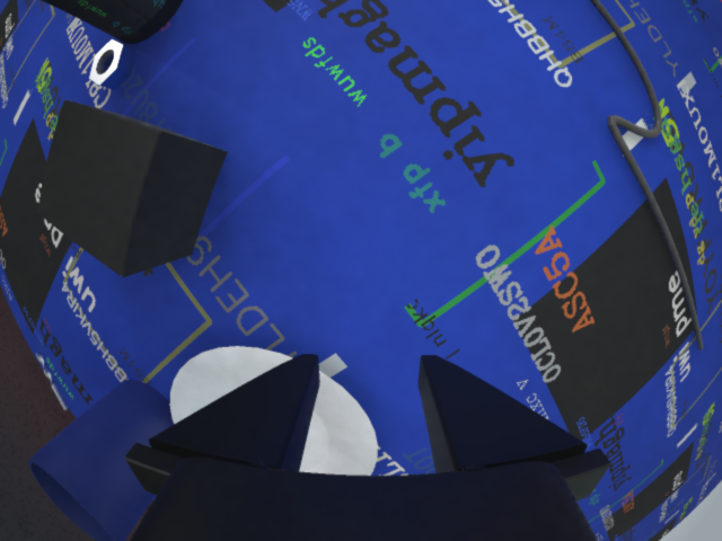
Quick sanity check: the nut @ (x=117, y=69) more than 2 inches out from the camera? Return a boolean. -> True
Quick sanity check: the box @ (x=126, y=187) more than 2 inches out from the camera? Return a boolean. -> True
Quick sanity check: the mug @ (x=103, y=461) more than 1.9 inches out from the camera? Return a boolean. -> True
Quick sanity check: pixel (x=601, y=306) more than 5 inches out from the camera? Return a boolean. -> True
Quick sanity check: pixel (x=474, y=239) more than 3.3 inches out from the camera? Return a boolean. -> True
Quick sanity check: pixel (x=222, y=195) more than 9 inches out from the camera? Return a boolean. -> False
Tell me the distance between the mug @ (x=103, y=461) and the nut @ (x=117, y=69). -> 9.9 inches.
